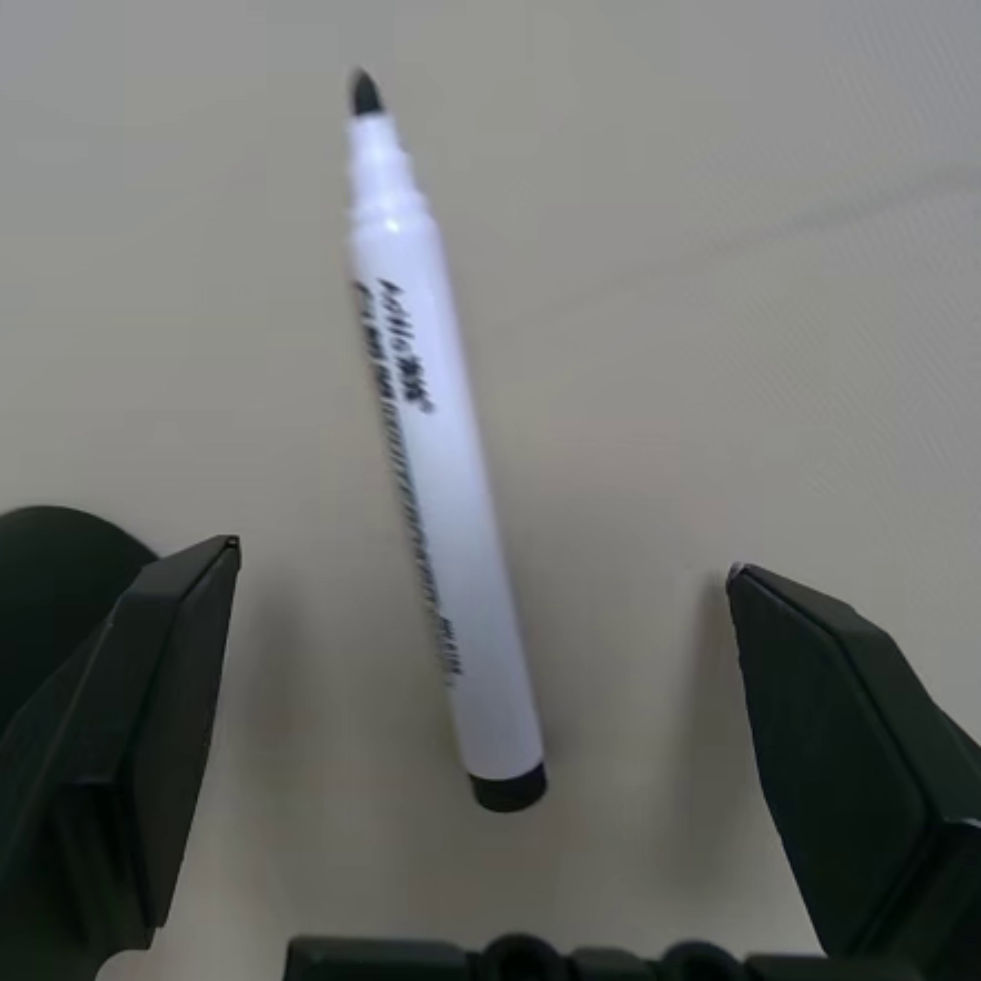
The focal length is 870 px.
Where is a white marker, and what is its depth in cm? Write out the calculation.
Pixel: (436, 471)
Edge pixels: (358, 71), (508, 811)
Span in pixels = √((508 - 358)² + (811 - 71)²) = 755 px
Real span ≈ 12.2 cm
Distance = focal length × real span / span in pixels = 870 × 12.2 / 755 = 14.1 cm
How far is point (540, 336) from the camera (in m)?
0.134
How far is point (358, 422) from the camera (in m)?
0.148
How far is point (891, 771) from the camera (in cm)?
8.4
